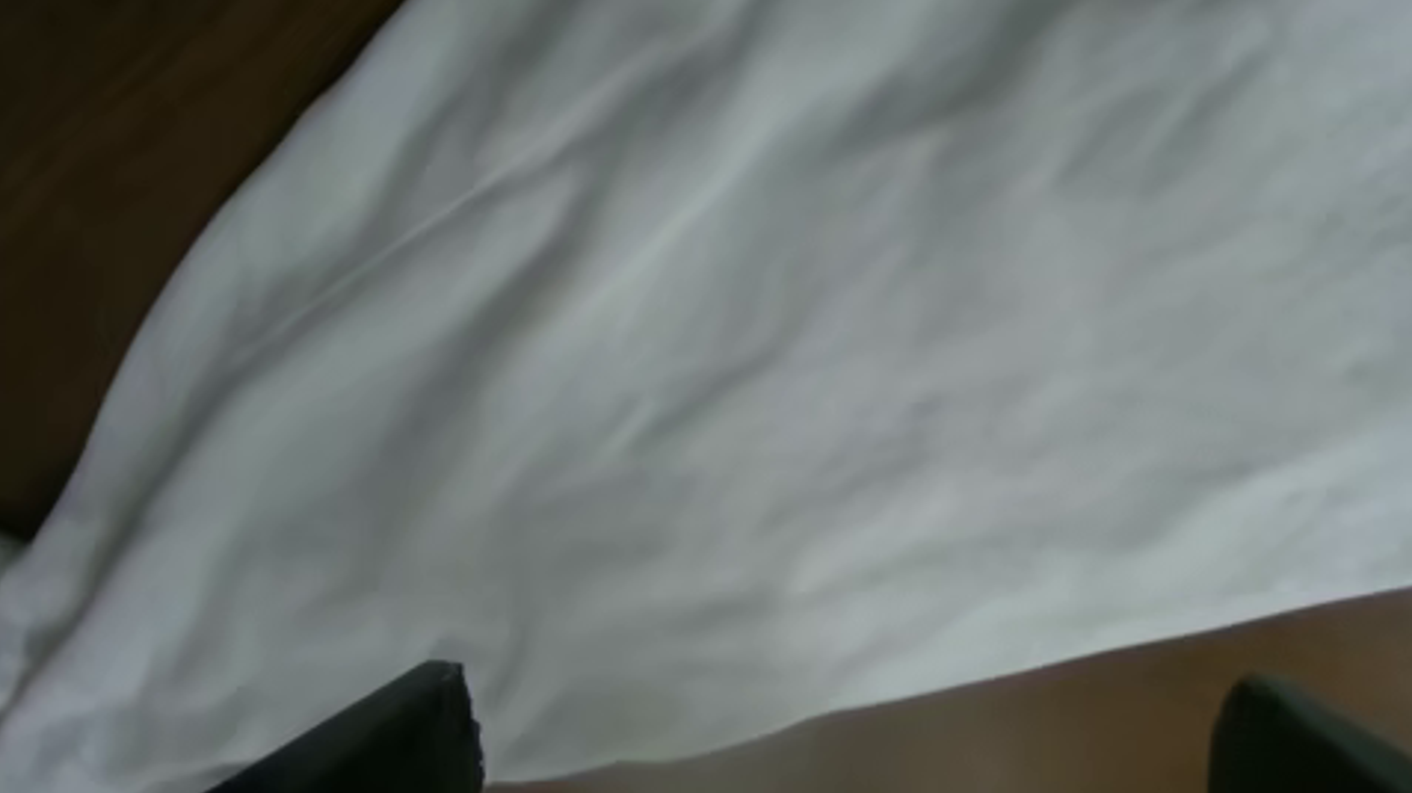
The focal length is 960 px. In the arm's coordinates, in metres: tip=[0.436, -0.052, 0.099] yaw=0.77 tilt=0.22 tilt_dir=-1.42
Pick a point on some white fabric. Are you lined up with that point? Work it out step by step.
White fabric: pixel (966, 258)
Where the gripper would land: (919, 234)
Error right in the picture ~ 0.009 m
Error up in the picture ~ -0.005 m
Picture right, in the arm's axes = (cos(yaw), sin(yaw)) = (cos(0.77), sin(0.77)) = (0.718, 0.696)
Picture up, in the arm's axes = (-sin(yaw), cos(yaw)) = (-0.696, 0.718)
Move = error right * picture right + error up * picture up = 0.009 * (0.718, 0.696) + (-0.005) * (-0.696, 0.718) = (0.010, 0.003) m
Goal = tip + move = (0.436, -0.052) + (0.010, 0.003) = (0.446, -0.049) m
Distance to move = sqrt(0.010**2 + 0.003**2) = 0.010 m
Lined up (within 0.02 m)? 0.010 < 0.02, so yes
